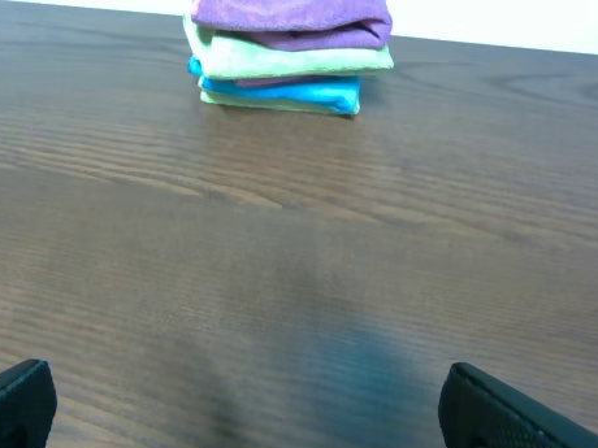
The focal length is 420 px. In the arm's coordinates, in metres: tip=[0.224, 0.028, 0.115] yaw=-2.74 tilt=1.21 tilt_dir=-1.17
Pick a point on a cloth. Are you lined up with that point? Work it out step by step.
Cloth: pixel (235, 59)
Spot straight below the gripper: below the picture
Gap right in the picture ≈ -0.007 m
Gap up in the picture ≈ 0.301 m
Picture right, in the arm's axes = (cos(yaw), sin(yaw)) = (cos(-2.74), sin(-2.74)) = (-0.920, -0.391)
Picture up, in the arm's axes = (-sin(yaw), cos(yaw)) = (0.391, -0.920)
Move = gap right × picture right + gap up × picture up = -0.007 × (-0.920, -0.391) + 0.301 × (0.391, -0.920) = (0.124, -0.274) m
Target = tip + move = (0.224, 0.028) + (0.124, -0.274) = (0.348, -0.246) m
Length of the move = √(0.124² + (-0.274)²) = 0.301 m
Lined up (within 0.02 m)? 0.301 ≥ 0.02, so no
